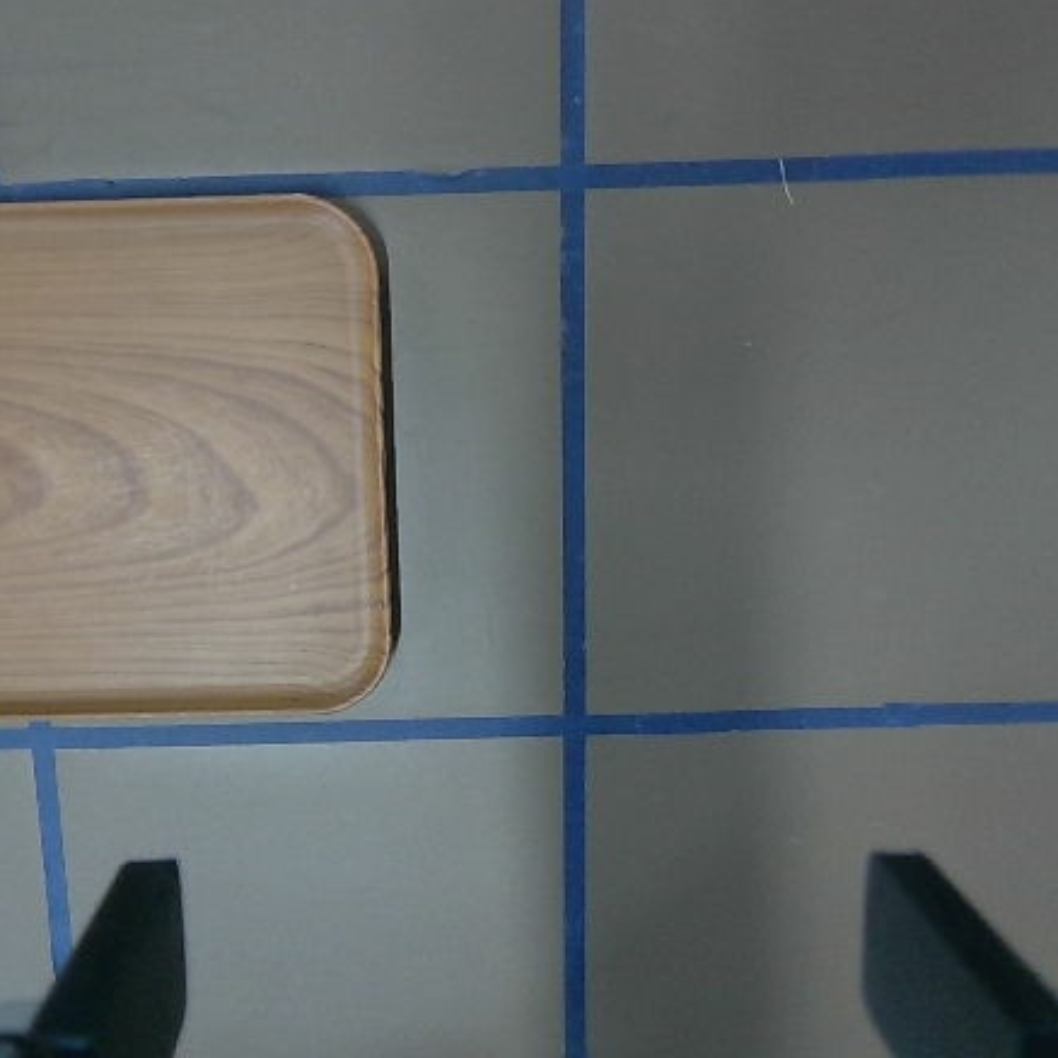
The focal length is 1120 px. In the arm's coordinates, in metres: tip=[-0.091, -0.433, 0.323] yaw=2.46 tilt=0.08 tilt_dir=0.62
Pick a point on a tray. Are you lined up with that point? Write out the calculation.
Tray: at (13, 460)
Going straight down, the gripper lands at: (473, 479)
Error right in the image ~ -0.199 m
Error up in the image ~ 0.011 m
Image right, in the arm's axes = (cos(yaw), sin(yaw)) = (cos(2.46), sin(2.46)) = (-0.777, 0.630)
Image up, in the arm's axes = (-sin(yaw), cos(yaw)) = (-0.630, -0.777)
Move = error right * image right + error up * image up = -0.199 * (-0.777, 0.630) + 0.011 * (-0.630, -0.777) = (0.148, -0.134) m
Target = tip + move = (-0.091, -0.433) + (0.148, -0.134) = (0.057, -0.567) m
Distance to move = sqrt(0.148**2 + (-0.134)**2) = 0.200 m
Lined up (within 0.02 m)? 0.200 >= 0.02, so no
